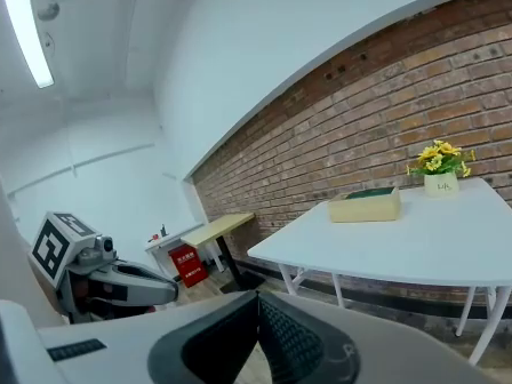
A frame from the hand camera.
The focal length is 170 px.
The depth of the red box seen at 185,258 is 85.4 inches.
